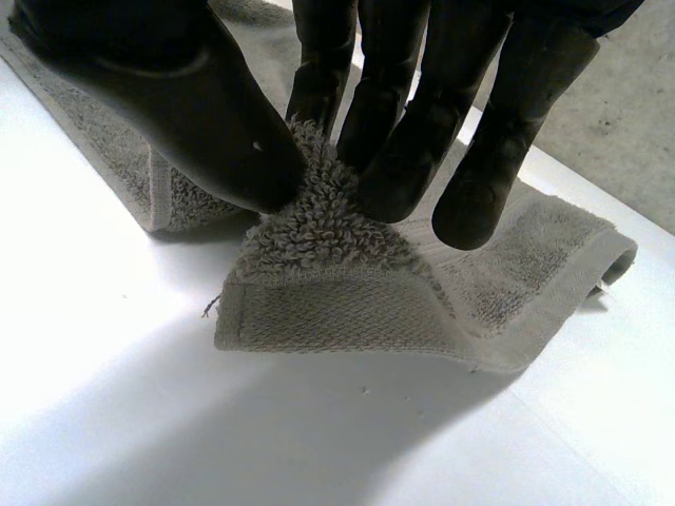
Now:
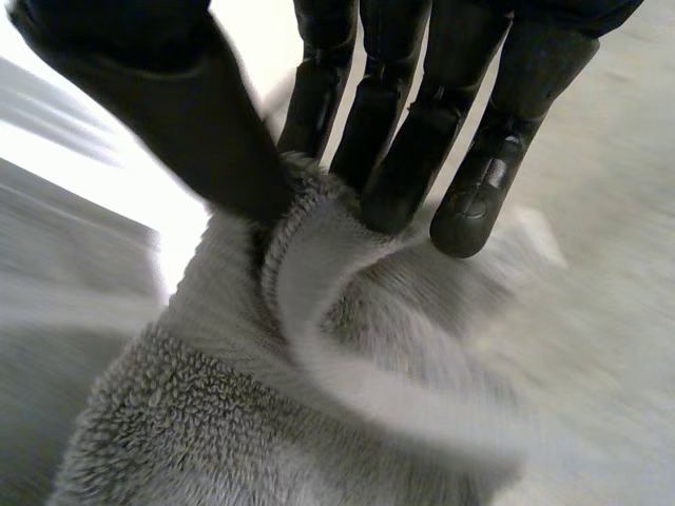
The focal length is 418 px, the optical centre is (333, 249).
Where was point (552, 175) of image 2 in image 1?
out of view
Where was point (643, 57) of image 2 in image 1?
out of view
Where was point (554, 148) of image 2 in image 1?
out of view
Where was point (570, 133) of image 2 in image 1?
out of view
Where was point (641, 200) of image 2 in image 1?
out of view
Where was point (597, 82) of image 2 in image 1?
out of view
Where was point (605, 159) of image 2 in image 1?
out of view
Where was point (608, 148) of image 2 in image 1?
out of view
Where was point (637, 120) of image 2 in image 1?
out of view
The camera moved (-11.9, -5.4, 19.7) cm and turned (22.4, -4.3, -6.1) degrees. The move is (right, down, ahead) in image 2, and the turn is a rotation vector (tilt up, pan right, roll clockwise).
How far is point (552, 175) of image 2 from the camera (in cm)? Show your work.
In image 1: out of view, so can't triangulate
Depth by eye ≈ 55.6 cm
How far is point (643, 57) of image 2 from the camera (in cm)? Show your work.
In image 1: out of view, so can't triangulate
Depth by eye ≈ 52.9 cm
